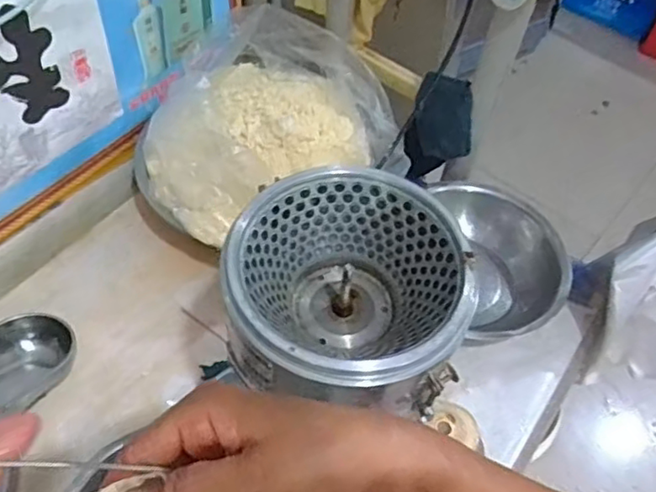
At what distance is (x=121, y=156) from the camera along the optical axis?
112.6cm

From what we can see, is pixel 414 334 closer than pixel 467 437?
Yes

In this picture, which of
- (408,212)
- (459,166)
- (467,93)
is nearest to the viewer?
(408,212)

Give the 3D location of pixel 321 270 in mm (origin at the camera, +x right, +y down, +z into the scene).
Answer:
(-7, 26, 692)

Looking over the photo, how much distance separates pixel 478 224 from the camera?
1.119 m

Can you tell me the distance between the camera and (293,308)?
2.169 ft

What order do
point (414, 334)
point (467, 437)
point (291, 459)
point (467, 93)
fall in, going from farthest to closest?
1. point (467, 93)
2. point (467, 437)
3. point (414, 334)
4. point (291, 459)

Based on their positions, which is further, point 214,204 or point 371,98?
point 371,98

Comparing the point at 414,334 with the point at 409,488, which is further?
the point at 414,334

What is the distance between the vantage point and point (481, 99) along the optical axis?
1058 millimetres

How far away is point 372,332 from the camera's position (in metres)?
0.674

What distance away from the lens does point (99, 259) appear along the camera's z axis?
1.088 m

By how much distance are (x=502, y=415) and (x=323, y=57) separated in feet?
2.234

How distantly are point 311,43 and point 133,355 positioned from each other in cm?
62.6

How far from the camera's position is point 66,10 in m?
0.893

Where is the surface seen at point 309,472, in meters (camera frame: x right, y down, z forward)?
(-0.008, 0.098, 0.277)

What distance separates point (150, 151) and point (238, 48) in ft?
0.870

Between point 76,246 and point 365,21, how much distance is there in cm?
66.2

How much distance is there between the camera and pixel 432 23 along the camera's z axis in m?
1.533

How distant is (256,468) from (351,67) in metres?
0.912

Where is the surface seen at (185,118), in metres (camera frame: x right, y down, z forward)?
(-0.223, -0.200, 0.978)

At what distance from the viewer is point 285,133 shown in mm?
1009

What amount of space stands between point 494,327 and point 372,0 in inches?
23.86
